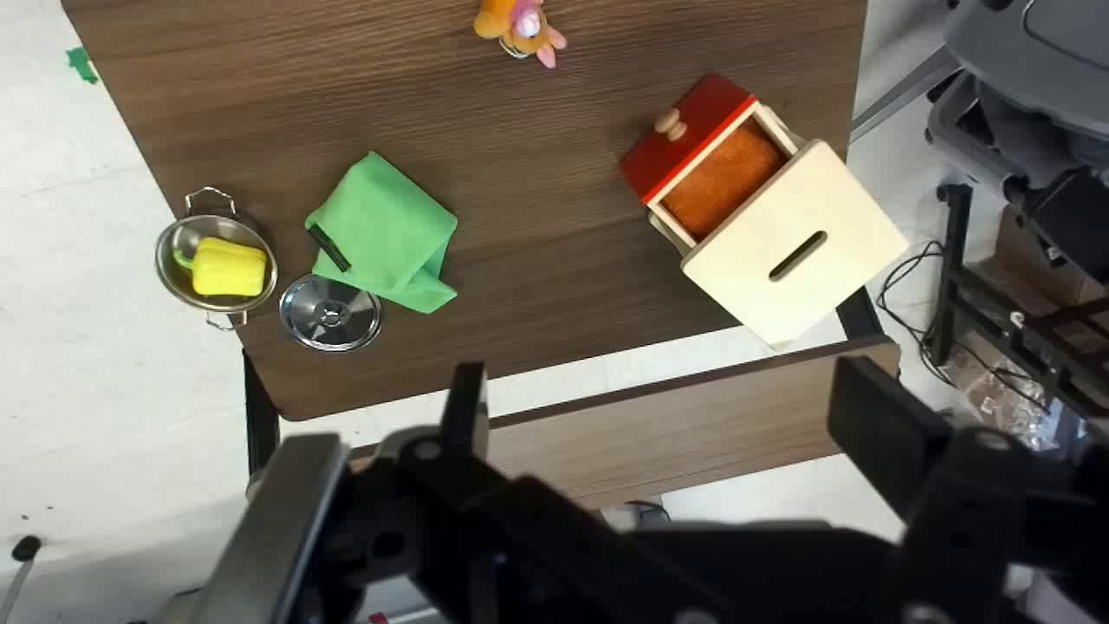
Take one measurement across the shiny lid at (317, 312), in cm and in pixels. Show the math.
Real span: about 9.7 cm
Endpoints: (280, 302), (378, 331)
Span in the image = sqrt((378 - 280)^2 + (331 - 302)^2) = 102 px
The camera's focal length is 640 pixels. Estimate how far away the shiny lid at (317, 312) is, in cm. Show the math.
Distance = focal length * real span / span in the image = 640 * 9.7 / 102 = 60.9 cm
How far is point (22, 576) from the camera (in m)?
1.771
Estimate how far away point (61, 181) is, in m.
1.247
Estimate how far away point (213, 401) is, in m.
1.597
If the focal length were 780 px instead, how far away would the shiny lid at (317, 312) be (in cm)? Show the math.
Distance = focal length * real span / span in the image = 780 * 9.7 / 102 = 74.2 cm
